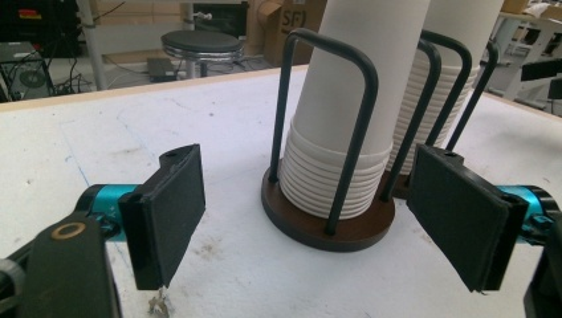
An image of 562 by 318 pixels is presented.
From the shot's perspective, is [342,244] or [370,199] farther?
[370,199]

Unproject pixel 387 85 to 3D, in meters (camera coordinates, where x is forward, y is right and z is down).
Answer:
(0.162, 0.060, -0.041)

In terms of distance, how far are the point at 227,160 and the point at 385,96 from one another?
0.514ft

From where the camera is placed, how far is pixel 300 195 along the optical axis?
0.205 metres

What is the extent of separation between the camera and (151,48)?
1.740 meters

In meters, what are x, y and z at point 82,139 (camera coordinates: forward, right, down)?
(0.269, -0.187, -0.018)

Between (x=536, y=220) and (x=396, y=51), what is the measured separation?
111 millimetres

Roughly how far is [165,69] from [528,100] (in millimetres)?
3133

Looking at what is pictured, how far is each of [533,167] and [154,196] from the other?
16.83 inches

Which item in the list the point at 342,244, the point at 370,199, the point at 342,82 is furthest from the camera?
the point at 370,199

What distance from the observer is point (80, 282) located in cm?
5.0

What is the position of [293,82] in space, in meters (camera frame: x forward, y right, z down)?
(0.478, 0.021, -0.126)

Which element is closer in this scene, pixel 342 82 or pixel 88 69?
pixel 342 82

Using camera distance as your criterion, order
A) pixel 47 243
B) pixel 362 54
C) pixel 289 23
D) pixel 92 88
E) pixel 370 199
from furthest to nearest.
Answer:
pixel 289 23 > pixel 92 88 > pixel 370 199 > pixel 362 54 > pixel 47 243

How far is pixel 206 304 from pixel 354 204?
114mm

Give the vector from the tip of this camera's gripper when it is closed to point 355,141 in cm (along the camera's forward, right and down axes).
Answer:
(3.5, 2.9, -1.7)

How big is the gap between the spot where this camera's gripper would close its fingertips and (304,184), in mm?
86

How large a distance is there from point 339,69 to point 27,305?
0.153 metres

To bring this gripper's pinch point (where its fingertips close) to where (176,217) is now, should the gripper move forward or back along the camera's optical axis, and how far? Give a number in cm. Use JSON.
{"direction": "back", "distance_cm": 2.9}

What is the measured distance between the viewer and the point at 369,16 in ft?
0.475

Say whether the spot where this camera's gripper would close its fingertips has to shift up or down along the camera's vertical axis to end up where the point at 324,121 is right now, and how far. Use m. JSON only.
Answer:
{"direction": "up", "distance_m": 0.030}

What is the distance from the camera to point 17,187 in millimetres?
210

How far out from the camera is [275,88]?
0.447 metres

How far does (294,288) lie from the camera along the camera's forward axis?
0.172 meters

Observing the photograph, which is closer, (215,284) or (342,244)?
(215,284)

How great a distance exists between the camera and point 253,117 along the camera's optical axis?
13.92 inches

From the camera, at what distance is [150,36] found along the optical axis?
5.555 feet
